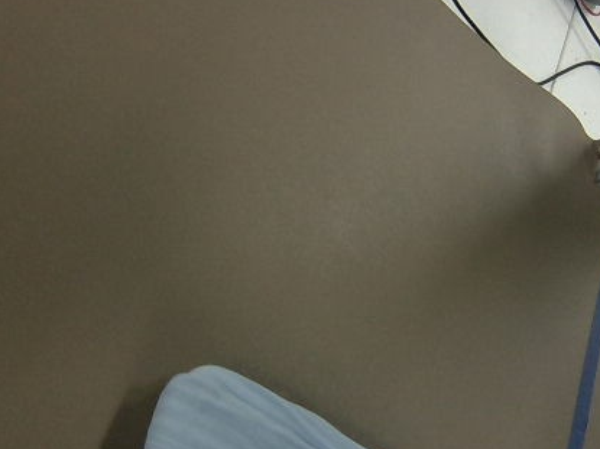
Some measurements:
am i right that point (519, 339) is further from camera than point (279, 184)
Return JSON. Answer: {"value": true}
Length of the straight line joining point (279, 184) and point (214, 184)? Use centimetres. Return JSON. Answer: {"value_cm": 2.9}
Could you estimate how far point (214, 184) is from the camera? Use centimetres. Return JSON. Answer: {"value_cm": 26.3}
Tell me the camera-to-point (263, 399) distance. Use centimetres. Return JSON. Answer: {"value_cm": 23.4}
